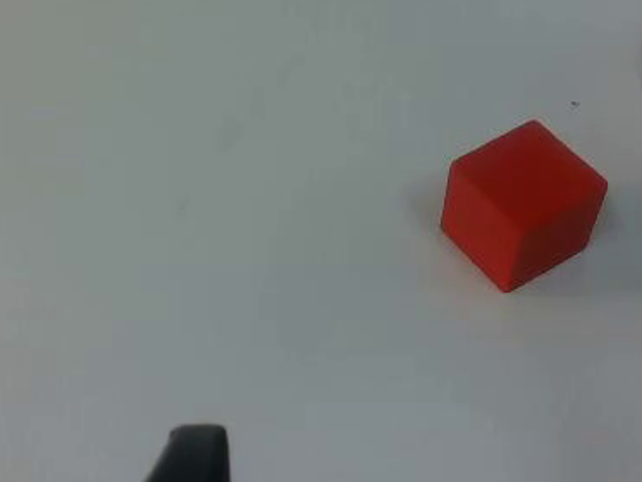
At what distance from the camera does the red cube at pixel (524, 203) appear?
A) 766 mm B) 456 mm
B
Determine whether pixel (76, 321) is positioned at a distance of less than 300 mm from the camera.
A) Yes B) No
B
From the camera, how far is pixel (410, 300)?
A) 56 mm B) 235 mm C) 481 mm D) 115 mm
C
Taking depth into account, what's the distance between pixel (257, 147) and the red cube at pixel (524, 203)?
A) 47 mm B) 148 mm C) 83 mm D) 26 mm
B
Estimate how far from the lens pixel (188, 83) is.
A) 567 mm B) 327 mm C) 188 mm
A
